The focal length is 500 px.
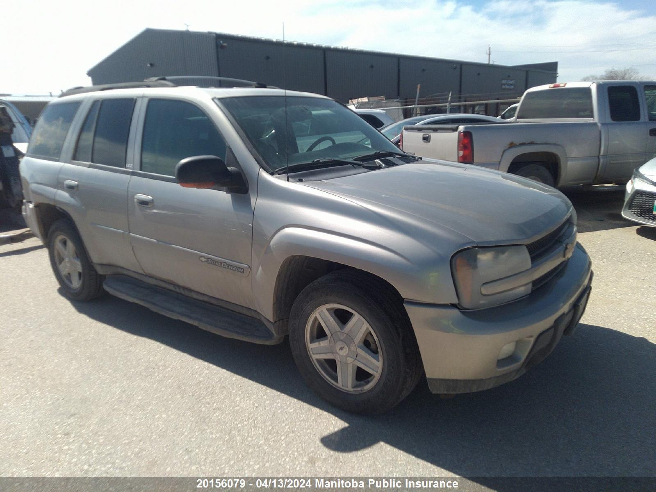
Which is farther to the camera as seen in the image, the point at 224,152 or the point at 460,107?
the point at 460,107

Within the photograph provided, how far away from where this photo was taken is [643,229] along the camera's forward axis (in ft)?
21.6

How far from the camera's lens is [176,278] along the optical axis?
3617 mm

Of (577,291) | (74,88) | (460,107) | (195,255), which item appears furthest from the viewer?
(460,107)

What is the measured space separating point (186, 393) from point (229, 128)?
1694 mm

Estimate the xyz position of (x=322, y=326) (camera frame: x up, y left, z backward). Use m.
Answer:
(-0.45, 0.03, -2.81)

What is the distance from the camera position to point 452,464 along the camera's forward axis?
2428mm

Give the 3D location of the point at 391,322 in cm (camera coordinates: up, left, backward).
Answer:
(-38, -32, -249)

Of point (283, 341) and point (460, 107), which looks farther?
point (460, 107)

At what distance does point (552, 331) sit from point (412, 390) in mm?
789

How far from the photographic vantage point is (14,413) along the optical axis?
119 inches

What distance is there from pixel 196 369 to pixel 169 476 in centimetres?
105

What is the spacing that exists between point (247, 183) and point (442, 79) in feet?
148

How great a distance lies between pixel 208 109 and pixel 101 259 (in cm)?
177

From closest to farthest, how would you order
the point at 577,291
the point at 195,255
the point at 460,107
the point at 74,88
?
the point at 577,291, the point at 195,255, the point at 74,88, the point at 460,107

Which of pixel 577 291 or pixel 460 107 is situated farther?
pixel 460 107

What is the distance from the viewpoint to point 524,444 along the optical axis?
2537mm

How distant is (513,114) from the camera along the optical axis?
1387cm

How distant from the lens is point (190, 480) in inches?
94.6

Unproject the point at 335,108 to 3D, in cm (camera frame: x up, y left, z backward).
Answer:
(113, -6, -412)

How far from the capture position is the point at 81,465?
2529mm

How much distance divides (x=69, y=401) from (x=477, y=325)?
98.7 inches

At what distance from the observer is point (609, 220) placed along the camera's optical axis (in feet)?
23.2
